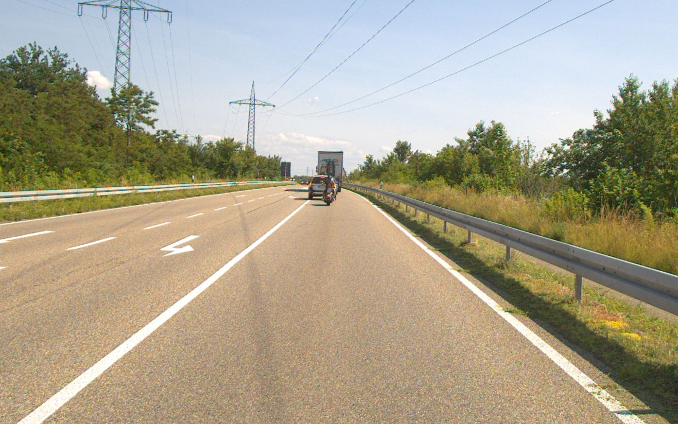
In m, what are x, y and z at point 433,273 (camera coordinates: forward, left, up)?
(12.66, -1.53, -0.94)

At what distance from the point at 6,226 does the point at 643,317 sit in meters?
17.5

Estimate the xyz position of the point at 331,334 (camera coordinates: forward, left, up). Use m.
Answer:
(7.72, 0.07, -1.14)

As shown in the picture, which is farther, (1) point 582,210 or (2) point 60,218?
(2) point 60,218

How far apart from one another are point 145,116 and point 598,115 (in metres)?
42.7

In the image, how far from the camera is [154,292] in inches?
405

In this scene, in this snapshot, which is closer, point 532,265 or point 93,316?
point 93,316

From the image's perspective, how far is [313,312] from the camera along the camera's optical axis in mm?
8919

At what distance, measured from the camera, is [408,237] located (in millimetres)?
20191

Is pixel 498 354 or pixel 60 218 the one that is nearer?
pixel 498 354

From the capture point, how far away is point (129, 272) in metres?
12.3

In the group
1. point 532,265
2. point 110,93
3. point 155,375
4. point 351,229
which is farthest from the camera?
point 110,93

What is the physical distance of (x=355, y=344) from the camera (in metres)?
7.15

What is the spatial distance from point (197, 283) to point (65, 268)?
289 centimetres

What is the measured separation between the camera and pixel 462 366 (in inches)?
253

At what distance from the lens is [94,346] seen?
715 centimetres

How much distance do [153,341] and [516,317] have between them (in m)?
3.86

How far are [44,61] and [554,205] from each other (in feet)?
171

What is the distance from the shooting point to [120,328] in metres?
7.97

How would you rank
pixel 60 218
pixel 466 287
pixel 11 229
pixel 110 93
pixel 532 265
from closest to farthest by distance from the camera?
pixel 466 287 < pixel 532 265 < pixel 11 229 < pixel 60 218 < pixel 110 93

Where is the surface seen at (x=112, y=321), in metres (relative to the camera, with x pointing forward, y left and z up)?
(8.27, 2.34, -1.07)

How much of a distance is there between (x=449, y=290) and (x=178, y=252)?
6.68 meters

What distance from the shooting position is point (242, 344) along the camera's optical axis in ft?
23.6
